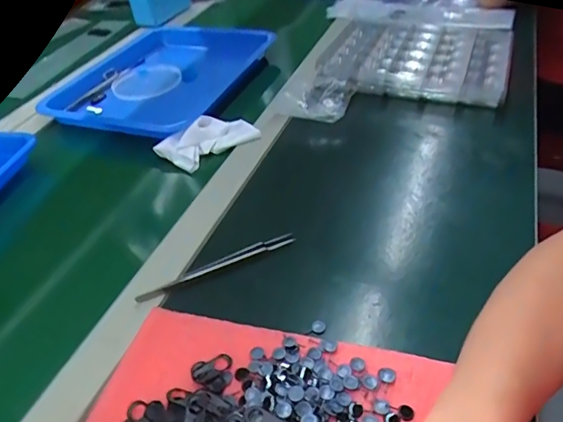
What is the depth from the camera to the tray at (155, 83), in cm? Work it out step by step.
Edge pixels: (37, 111), (274, 35)
True size across the view ≈ 40.8 cm
Apparent size = √((274 − 37)² + (111 − 35)²) = 249 px
Focal length ≈ 470 px
Depth = focal length × true size ÷ apparent size = 470 × 40.8 ÷ 249 = 77.0 cm
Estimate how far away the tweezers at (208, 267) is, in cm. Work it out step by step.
Edge pixels: (135, 297), (293, 235)
True size across the view ≈ 15.7 cm
Apparent size = √((293 − 135)² + (297 − 235)²) = 170 px
Depth = focal length × true size ÷ apparent size = 470 × 15.7 ÷ 170 = 43.4 cm
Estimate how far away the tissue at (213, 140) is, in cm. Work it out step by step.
Edge pixels: (152, 149), (260, 132)
True size across the view ≈ 14.0 cm
Apparent size = √((260 − 152)² + (149 − 132)²) = 109 px
Depth = focal length × true size ÷ apparent size = 470 × 14.0 ÷ 109 = 60.4 cm
